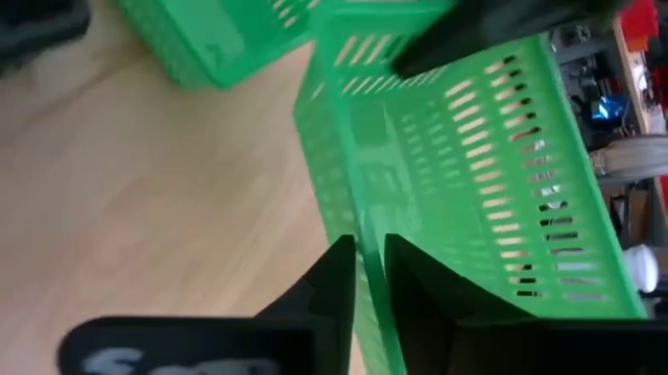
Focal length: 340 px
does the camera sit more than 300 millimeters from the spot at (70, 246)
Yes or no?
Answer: No
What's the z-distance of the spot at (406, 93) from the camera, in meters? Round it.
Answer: Roughly 0.18 meters
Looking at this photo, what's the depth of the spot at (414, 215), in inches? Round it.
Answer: Roughly 7 inches
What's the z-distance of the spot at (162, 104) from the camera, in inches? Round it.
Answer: Roughly 8 inches
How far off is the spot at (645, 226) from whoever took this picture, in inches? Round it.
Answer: Roughly 110 inches
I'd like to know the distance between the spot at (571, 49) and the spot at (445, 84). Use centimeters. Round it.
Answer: Roughly 272 centimeters
